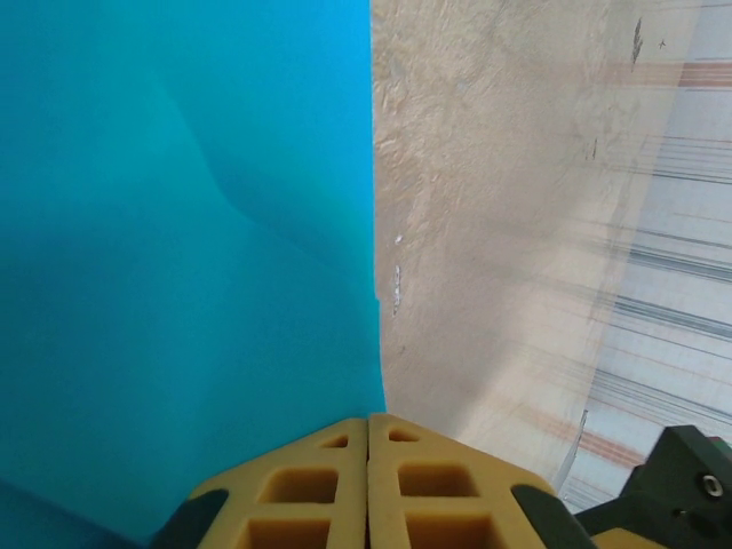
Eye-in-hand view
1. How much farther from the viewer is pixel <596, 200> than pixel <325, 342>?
0.190 meters
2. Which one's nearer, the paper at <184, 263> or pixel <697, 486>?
the paper at <184, 263>
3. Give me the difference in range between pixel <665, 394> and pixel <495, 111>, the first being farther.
0.493 meters
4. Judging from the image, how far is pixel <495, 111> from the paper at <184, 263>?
0.094 meters
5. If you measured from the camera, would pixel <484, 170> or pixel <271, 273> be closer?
pixel <271, 273>
